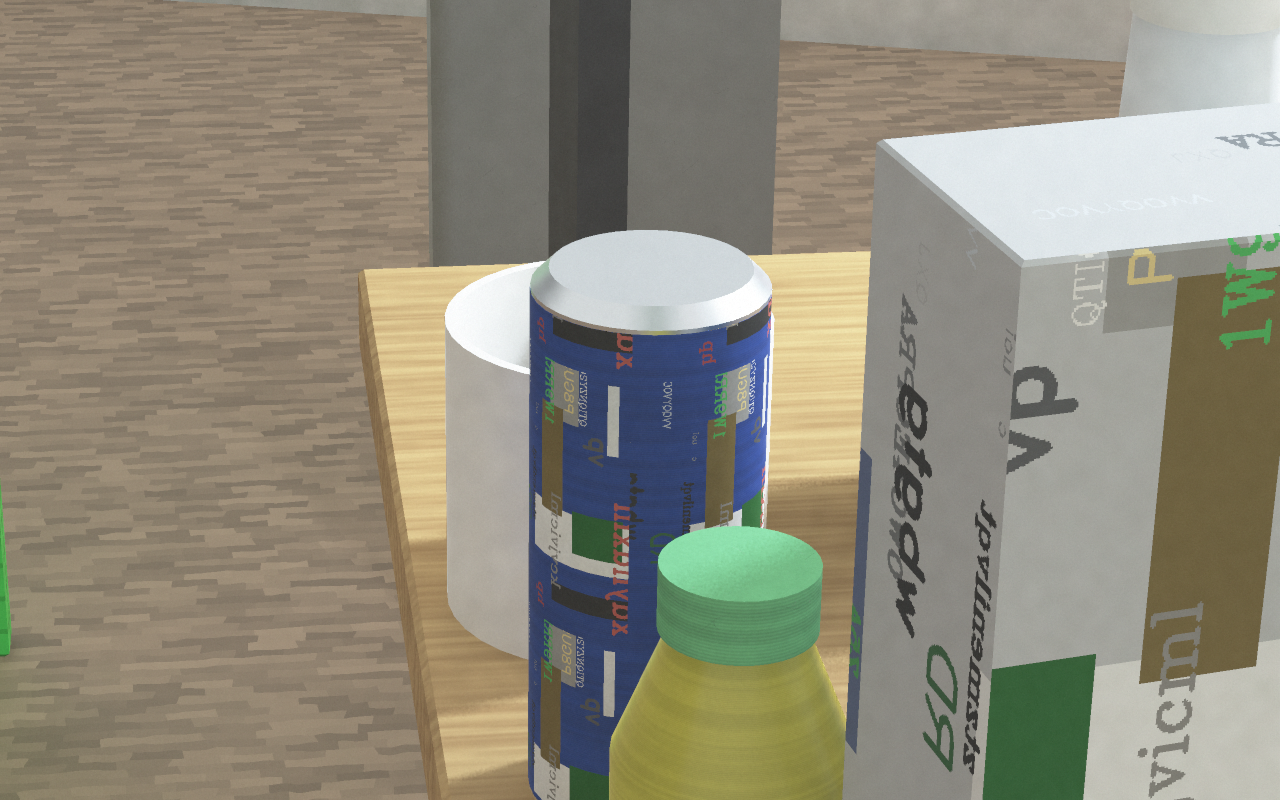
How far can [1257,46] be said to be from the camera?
0.57 m

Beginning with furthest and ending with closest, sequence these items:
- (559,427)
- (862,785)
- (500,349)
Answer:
(500,349)
(559,427)
(862,785)

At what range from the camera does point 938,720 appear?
0.50 m

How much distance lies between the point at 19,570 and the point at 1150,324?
2.09 meters

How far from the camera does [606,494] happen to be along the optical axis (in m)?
0.67

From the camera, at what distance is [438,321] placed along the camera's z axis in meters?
0.99

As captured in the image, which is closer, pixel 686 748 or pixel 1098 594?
pixel 1098 594

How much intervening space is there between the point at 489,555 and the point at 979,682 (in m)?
0.32

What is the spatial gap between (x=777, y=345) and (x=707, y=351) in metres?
0.32

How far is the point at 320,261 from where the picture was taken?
3.08m

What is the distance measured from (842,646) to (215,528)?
1.79m

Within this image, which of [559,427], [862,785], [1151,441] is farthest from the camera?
[559,427]

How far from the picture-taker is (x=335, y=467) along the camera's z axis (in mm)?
2649

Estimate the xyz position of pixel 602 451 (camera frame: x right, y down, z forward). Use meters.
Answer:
(-0.008, 0.011, 0.666)

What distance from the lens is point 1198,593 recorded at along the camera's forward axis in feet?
1.59

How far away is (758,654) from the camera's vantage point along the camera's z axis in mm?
552

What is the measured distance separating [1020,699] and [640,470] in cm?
19.6

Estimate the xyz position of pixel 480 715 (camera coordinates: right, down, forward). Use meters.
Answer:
(-0.039, 0.078, 0.763)

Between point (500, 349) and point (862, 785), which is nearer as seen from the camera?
point (862, 785)

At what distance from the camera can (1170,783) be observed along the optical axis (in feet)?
1.64

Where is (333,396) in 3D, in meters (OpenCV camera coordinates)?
(-0.276, -0.003, 2.784)

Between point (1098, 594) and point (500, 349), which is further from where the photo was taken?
point (500, 349)

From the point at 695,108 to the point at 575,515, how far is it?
1802 mm
